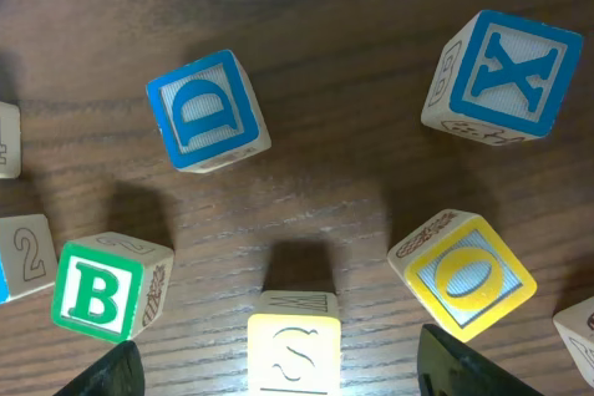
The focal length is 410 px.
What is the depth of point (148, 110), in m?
0.16
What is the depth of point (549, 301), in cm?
14.8
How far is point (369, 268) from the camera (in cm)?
15.5
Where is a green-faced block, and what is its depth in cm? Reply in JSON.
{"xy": [113, 274], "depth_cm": 13.5}
